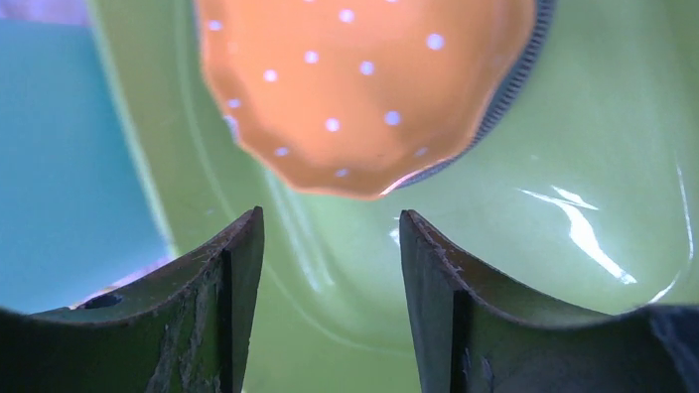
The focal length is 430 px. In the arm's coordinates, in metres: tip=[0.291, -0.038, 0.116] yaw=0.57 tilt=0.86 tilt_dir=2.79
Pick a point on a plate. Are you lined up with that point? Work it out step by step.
Plate: at (601, 198)
Where the gripper would land if it went straight down: (411, 178)
Error right in the picture ≈ 0.075 m
Error up in the picture ≈ -0.008 m
Picture right, in the arm's axes = (cos(yaw), sin(yaw)) = (cos(0.57), sin(0.57)) = (0.842, 0.540)
Picture up, in the arm's axes = (-sin(yaw), cos(yaw)) = (-0.540, 0.842)
Move = error right × picture right + error up × picture up = 0.075 × (0.842, 0.540) + (-0.008) × (-0.540, 0.842) = (0.067, 0.034) m
Target = tip + move = (0.291, -0.038) + (0.067, 0.034) = (0.358, -0.004) m
Length of the move = √(0.067² + 0.034²) = 0.075 m
Lined up (within 0.02 m)? 0.075 ≥ 0.02, so no
